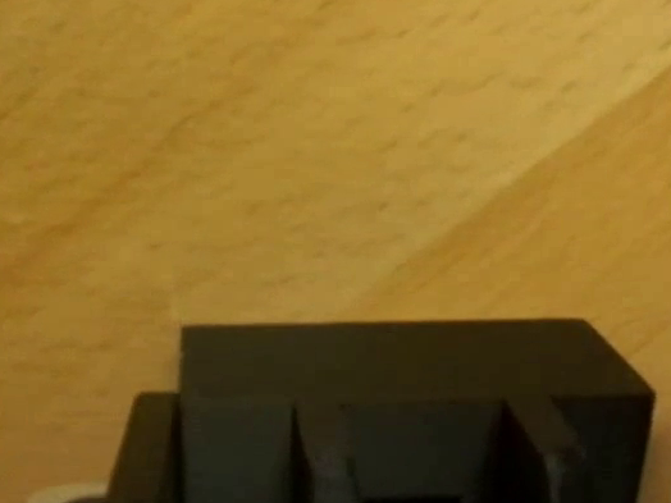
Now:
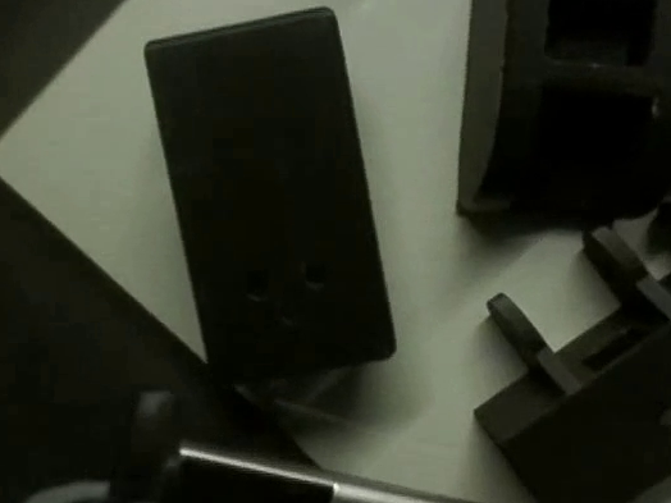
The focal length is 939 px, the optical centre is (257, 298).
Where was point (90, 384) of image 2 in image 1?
out of view
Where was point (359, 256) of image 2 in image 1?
out of view
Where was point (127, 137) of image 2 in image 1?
out of view
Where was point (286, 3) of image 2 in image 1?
out of view
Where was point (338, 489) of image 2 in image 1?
out of view
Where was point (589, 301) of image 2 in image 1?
out of view
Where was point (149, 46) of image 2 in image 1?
out of view
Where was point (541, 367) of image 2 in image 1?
out of view
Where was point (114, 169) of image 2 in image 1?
out of view
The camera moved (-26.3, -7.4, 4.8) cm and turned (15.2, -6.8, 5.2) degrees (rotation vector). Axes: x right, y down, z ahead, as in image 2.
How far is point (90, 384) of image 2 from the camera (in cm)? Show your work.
In image 1: out of view, so can't triangulate
Depth by eye ≈ 23.7 cm
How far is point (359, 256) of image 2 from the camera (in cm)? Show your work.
In image 1: out of view, so can't triangulate
Depth by eye ≈ 21.6 cm
